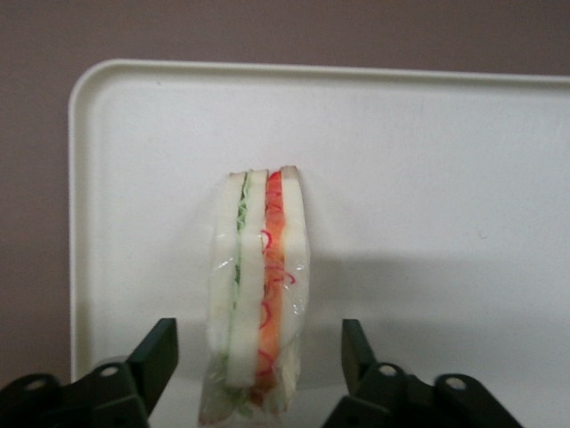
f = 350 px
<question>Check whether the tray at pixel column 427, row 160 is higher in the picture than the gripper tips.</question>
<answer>yes</answer>
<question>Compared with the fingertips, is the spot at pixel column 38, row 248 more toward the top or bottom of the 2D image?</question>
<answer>top</answer>
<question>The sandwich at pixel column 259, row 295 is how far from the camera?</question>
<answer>6.3 in</answer>
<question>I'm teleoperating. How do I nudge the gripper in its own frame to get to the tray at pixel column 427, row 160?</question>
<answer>4.3 in to the right / 3.1 in up / 3.4 in forward</answer>
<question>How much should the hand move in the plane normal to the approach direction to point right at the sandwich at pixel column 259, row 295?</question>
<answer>0.0 in to the left / 0.7 in up</answer>
